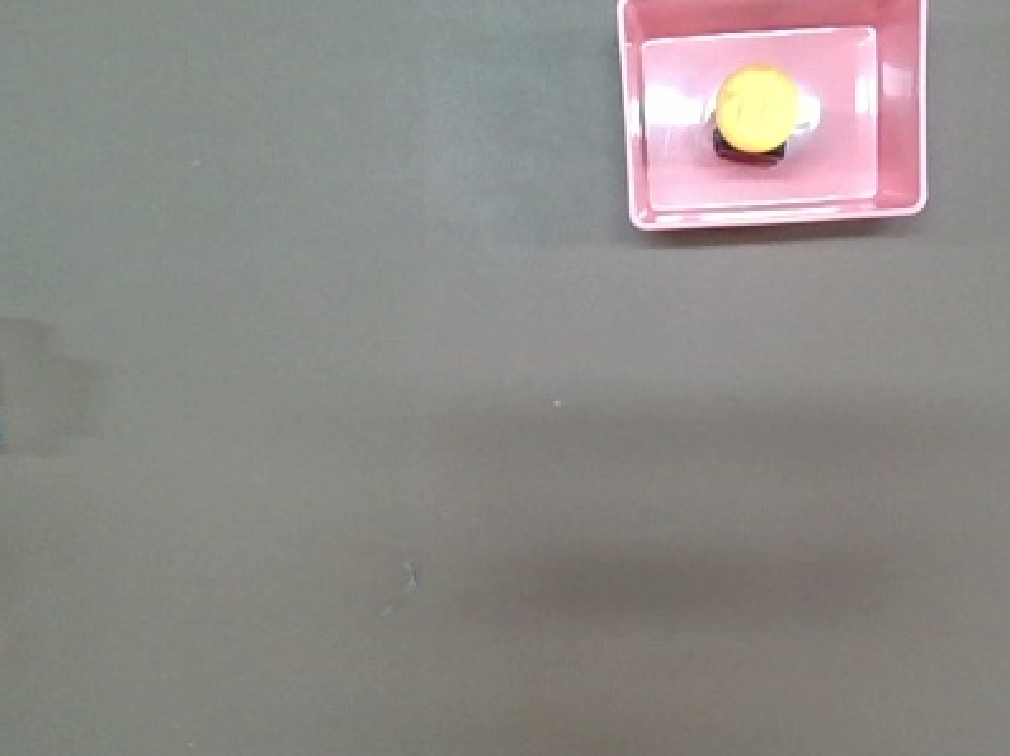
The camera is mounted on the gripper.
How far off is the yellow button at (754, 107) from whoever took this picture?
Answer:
45.2 cm
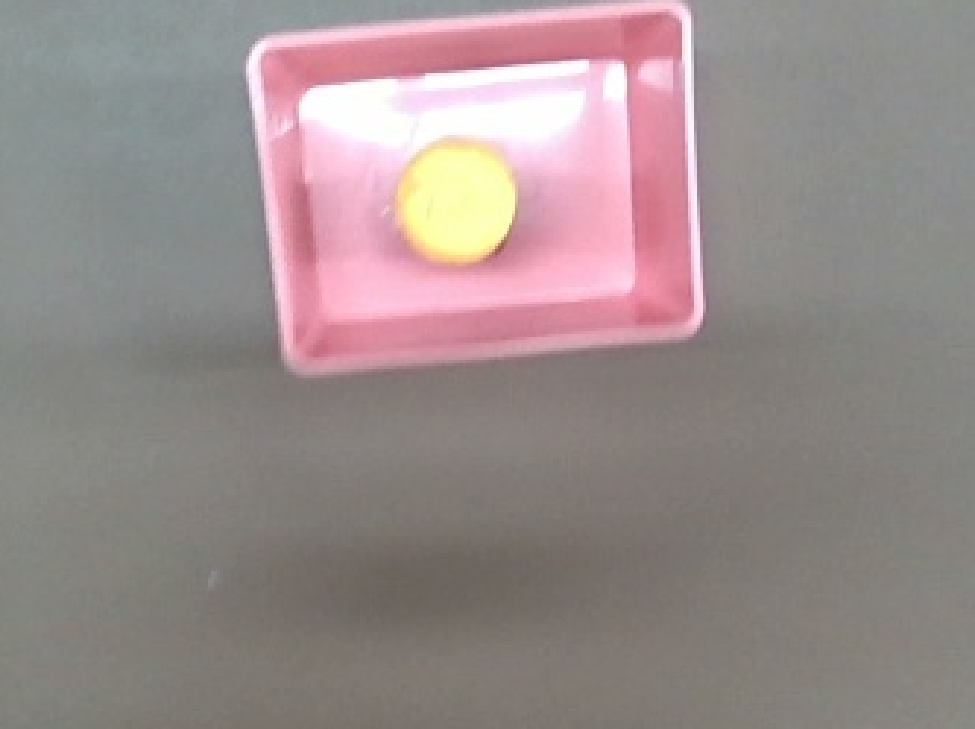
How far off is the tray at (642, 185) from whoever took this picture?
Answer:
43.3 cm
